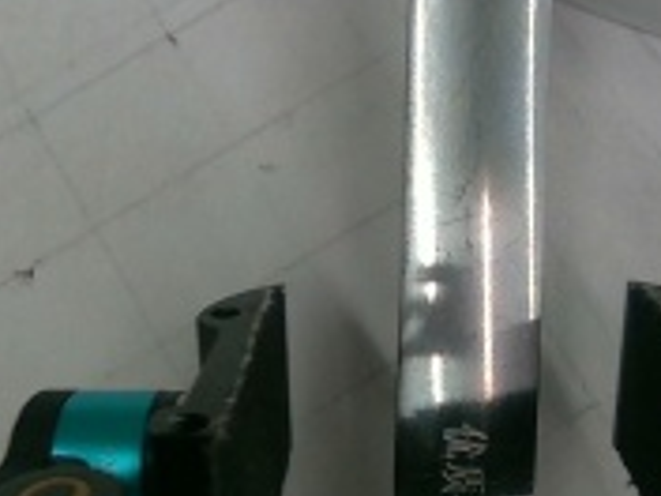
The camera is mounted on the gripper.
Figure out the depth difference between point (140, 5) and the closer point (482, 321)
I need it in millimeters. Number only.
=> 40
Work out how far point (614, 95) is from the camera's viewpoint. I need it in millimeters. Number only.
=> 117
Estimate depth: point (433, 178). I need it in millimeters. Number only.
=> 88
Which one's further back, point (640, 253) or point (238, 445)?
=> point (640, 253)
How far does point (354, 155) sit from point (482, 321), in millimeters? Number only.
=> 42
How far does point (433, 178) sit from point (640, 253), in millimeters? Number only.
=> 42
